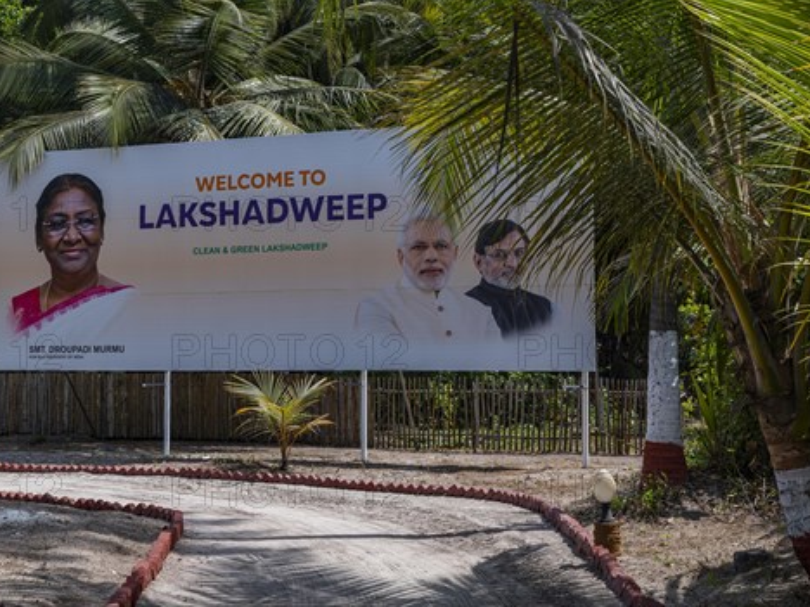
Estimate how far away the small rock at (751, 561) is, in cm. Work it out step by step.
Edge pixels: (732, 563), (773, 555)
Actual span ≈ 30.1 cm
Span in pixels = √((773 − 732)² + (563 − 555)²) = 42 px
Focal length ≈ 1270 px
Distance from the camera = focal length × actual span / span in pixels = 1270 × 30.1 / 42 = 910.2 cm
